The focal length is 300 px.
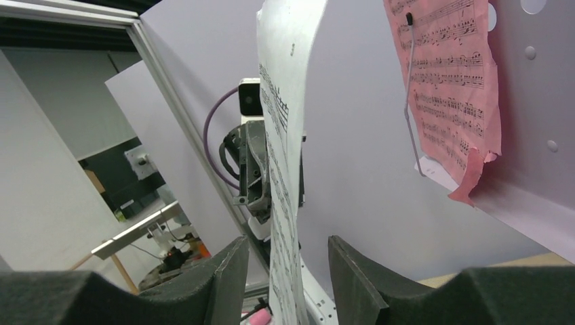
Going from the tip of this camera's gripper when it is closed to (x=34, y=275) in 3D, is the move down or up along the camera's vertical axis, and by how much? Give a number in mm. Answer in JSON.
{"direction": "up", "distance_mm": 24}

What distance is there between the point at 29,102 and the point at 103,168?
2.043 m

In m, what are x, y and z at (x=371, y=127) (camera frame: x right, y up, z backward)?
(0.191, 0.092, -0.708)

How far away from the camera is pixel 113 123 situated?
309.6 cm

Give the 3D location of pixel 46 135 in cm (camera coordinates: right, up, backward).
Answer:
(-205.3, 25.8, -242.4)

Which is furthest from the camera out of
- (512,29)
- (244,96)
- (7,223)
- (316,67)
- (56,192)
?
(56,192)

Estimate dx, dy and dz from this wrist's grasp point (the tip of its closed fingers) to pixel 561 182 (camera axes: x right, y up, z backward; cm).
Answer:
(18.4, 2.5, -5.0)

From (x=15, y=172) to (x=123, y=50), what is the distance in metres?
2.013

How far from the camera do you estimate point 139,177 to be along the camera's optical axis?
1.147 m

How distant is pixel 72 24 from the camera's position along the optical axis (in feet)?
1.931

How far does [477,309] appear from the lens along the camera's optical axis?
3.6cm

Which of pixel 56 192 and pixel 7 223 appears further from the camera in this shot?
pixel 56 192

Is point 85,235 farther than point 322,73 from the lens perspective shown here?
Yes

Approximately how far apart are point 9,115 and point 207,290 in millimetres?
3084

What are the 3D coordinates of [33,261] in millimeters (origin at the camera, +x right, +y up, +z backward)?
(-1852, -680, -2079)

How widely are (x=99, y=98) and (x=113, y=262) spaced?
167.3 cm

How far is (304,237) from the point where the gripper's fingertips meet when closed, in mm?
744

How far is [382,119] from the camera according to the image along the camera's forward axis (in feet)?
2.285

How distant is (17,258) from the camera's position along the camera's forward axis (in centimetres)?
200.8

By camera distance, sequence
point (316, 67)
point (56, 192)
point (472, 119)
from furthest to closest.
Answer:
point (56, 192) > point (316, 67) > point (472, 119)

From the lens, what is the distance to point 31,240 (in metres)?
2.108

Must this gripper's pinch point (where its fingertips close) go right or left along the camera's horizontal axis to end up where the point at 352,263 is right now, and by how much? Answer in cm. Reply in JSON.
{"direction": "right", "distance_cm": 2.2}

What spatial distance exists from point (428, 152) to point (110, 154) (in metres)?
1.099

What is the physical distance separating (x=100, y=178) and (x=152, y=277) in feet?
3.309

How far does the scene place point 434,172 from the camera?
1.176ft

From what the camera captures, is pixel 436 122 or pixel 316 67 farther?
pixel 316 67

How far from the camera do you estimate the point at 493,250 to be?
29.43 inches
